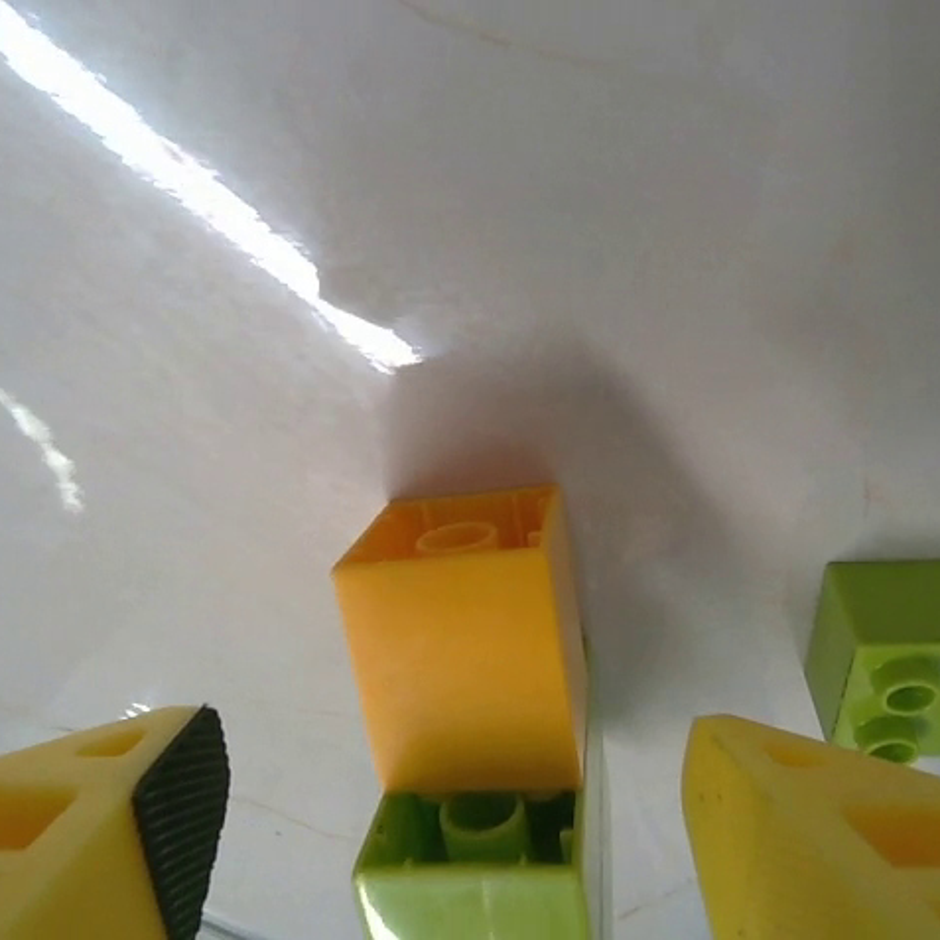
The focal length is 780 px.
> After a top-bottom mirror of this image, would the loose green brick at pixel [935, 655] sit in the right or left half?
right
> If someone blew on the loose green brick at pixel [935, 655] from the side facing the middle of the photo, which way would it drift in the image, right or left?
right
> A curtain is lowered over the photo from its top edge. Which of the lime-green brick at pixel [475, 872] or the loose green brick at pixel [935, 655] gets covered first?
the loose green brick
